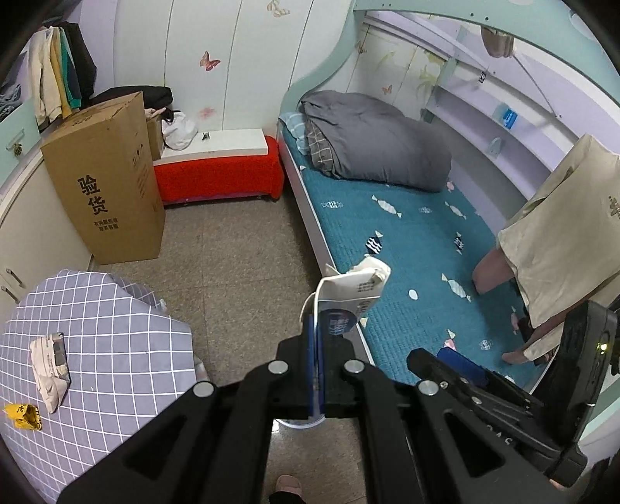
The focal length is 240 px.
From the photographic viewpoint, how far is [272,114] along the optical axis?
4.401ft

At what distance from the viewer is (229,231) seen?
1.328 metres

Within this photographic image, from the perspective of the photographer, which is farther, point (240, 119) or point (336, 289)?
point (240, 119)

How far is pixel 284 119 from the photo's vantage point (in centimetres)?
132.8

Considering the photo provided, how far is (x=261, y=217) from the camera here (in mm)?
1439

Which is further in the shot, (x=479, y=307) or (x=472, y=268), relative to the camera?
(x=472, y=268)

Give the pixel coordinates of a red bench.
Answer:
(221, 175)

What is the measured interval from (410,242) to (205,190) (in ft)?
3.785

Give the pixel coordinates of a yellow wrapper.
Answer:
(23, 417)

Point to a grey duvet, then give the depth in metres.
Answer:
(380, 144), 1.023 metres

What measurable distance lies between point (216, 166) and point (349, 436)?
1494mm

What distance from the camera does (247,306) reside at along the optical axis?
1.087 m

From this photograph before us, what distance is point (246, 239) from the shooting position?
1318 mm

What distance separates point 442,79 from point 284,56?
120.6 centimetres

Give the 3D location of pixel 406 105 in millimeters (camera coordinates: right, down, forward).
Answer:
(735, -1194, 1463)

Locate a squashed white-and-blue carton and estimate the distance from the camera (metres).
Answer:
[351, 291], 0.132 metres

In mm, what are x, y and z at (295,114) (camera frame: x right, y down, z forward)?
(-104, -907, 1293)

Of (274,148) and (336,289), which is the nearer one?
(336,289)

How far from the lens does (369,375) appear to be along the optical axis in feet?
0.239

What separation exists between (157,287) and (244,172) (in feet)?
2.606

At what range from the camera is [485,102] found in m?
1.001

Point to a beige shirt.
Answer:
(562, 240)

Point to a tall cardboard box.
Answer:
(109, 182)
